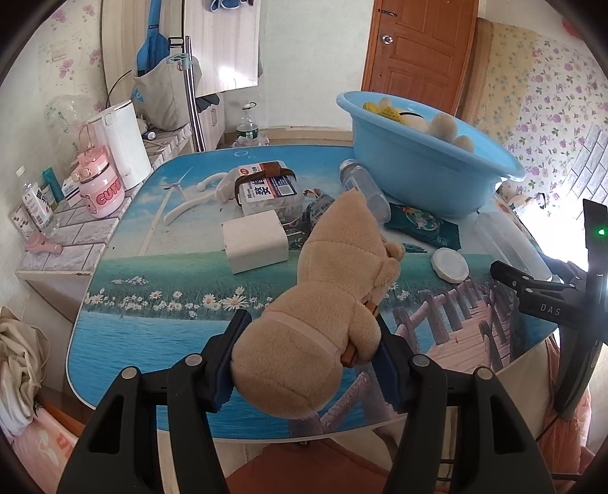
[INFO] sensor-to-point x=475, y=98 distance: 1.17 meters
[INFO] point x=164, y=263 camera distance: 0.17 meters
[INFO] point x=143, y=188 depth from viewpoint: 0.25 meters
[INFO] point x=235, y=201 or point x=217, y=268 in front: Point x=217, y=268
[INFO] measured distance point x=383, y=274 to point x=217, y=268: 0.13 meters
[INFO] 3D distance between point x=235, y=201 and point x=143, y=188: 0.15 meters
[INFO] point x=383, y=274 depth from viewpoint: 0.11 meters
